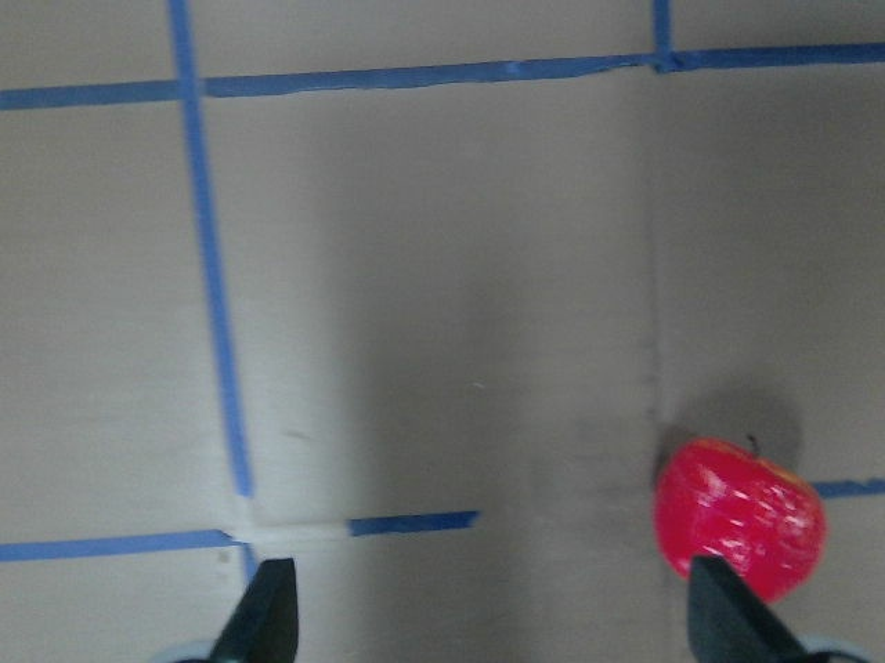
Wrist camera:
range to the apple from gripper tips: 0.205 m.
